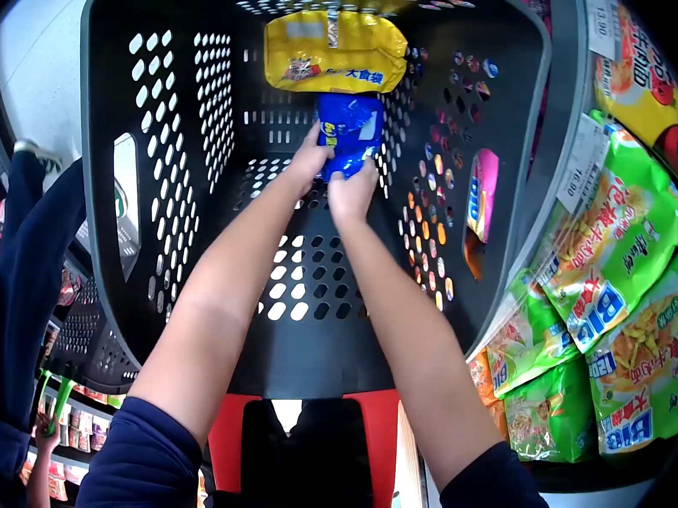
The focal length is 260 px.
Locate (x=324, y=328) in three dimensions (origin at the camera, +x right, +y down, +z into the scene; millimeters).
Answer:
(-19, 103, 350)

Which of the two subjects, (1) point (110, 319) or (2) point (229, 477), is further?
(2) point (229, 477)

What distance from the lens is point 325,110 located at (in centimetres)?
40.6

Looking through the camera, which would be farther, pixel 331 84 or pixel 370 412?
pixel 331 84

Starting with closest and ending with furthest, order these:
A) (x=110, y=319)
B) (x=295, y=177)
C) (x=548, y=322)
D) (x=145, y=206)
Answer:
(x=110, y=319)
(x=145, y=206)
(x=548, y=322)
(x=295, y=177)

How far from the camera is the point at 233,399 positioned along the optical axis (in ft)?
0.883

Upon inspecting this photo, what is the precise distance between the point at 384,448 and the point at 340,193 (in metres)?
0.370

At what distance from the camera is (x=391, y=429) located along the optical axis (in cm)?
27.9

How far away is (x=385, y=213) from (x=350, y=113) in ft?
0.669

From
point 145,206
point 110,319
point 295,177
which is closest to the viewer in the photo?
point 110,319

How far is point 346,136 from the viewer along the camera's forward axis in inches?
17.27

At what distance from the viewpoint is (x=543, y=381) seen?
24.5 centimetres

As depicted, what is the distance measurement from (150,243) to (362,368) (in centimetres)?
30.9

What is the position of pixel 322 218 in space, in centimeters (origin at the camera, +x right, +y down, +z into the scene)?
(-3.0, -6.6, 47.6)

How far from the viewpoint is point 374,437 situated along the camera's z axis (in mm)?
275

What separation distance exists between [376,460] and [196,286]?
1.003ft

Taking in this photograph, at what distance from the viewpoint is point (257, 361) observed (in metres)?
0.318

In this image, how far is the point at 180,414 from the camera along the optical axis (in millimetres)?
131

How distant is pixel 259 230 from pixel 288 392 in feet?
0.677

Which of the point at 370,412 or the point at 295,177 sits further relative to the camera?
the point at 295,177

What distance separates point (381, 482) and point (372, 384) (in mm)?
149

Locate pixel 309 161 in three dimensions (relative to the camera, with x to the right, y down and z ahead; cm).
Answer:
(-4.3, -14.2, 38.0)

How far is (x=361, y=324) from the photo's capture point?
1.207ft
